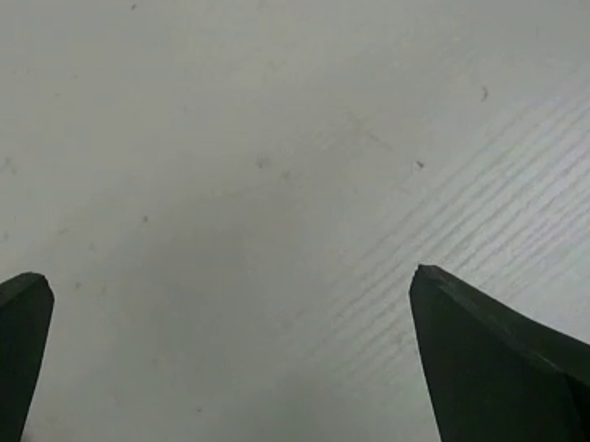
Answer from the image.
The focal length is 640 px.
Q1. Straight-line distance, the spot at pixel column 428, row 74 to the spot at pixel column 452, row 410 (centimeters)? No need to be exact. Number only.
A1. 17

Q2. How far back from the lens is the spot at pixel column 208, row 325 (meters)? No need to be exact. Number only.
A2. 0.26

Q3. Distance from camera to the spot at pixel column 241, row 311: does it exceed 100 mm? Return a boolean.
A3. true

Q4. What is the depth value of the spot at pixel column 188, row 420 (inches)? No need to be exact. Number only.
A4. 10

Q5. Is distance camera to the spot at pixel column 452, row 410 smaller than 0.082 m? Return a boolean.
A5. false

